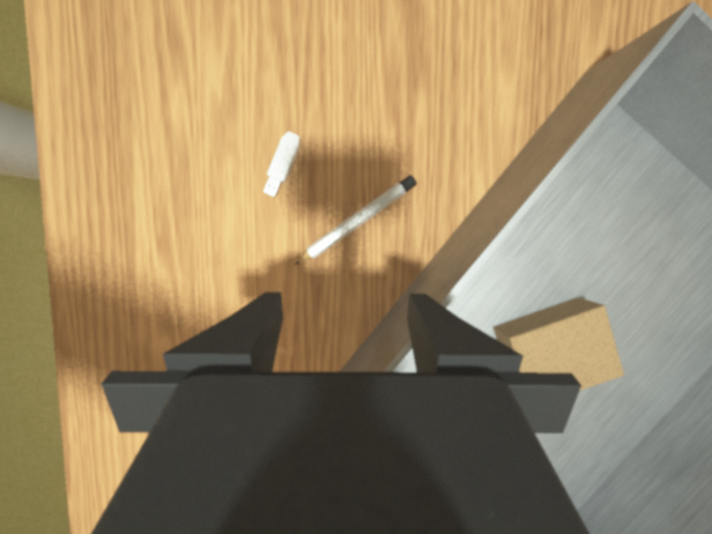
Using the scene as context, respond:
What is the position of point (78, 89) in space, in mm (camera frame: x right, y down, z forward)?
(-196, -125, 258)

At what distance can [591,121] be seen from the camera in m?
0.189

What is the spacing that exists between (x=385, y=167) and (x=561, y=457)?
267 mm

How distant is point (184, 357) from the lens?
3.95 inches

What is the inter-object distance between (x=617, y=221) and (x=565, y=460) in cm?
19.1

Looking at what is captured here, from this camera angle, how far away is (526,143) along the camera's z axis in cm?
26.9

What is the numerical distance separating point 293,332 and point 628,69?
0.850ft

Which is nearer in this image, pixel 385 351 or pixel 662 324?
pixel 385 351

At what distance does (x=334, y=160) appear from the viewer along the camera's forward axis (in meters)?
0.267

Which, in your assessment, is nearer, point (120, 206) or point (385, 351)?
point (385, 351)

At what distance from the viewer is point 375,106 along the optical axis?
0.867 ft

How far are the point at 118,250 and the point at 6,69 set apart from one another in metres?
1.228

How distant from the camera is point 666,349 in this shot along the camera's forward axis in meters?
0.285

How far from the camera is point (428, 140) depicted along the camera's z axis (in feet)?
0.878

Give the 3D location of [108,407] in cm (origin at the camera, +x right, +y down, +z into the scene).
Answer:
(-19.3, 10.9, 28.3)

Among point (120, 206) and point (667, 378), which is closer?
point (120, 206)

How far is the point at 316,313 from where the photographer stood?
27.9 centimetres

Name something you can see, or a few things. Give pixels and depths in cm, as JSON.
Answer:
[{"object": "box", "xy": [565, 341], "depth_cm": 25.1}, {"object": "pencil", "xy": [358, 219], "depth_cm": 26.4}, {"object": "plug", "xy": [282, 162], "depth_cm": 25.6}, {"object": "bin", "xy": [625, 258], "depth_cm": 27.7}]
